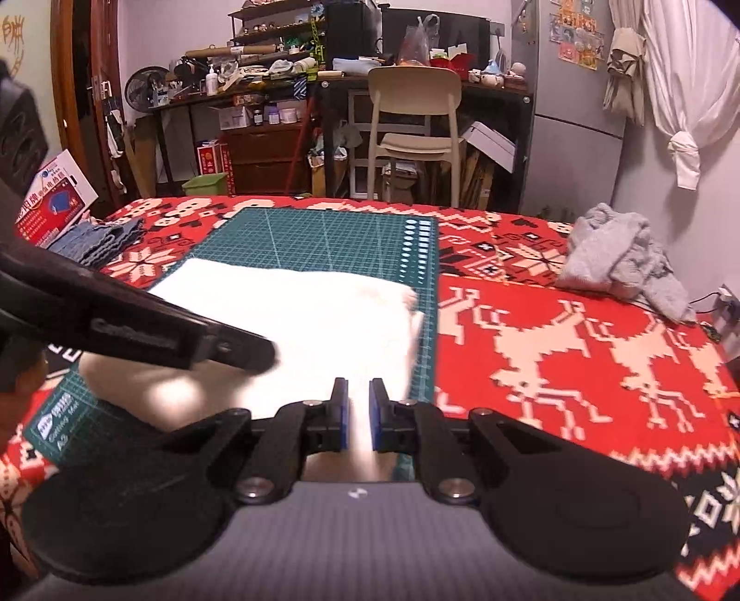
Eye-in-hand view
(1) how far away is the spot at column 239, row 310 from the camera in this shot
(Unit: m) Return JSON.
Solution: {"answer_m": 0.22}
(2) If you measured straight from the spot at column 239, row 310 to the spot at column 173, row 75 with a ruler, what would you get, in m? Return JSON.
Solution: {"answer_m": 2.35}
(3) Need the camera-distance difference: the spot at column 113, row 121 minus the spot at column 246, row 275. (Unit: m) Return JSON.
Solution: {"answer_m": 1.15}
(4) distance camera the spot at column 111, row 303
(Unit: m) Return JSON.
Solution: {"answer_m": 0.08}
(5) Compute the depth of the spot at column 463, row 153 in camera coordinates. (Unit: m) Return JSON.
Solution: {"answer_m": 1.44}
